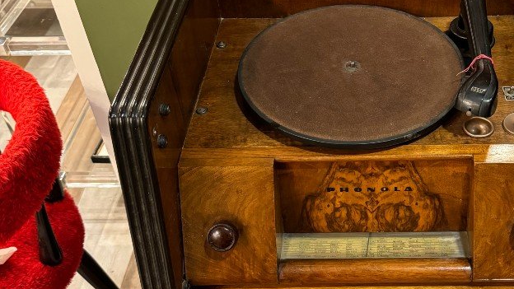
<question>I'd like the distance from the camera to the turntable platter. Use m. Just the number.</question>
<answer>1.38</answer>
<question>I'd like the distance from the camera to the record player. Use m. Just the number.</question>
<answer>1.34</answer>
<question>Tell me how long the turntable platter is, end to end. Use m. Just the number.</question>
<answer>0.28</answer>
